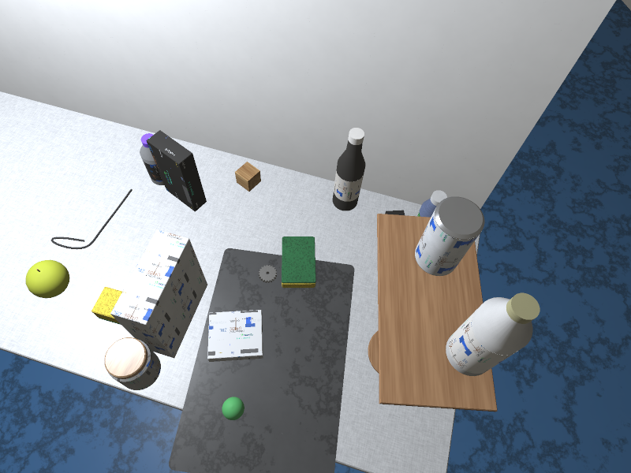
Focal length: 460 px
real distance the bottle at (x=492, y=333) to the box at (x=177, y=169):
680 mm.
the gear at (x=267, y=277) z distance from camera:
970 mm.
depth to the surface at (x=285, y=108):
1077 mm.
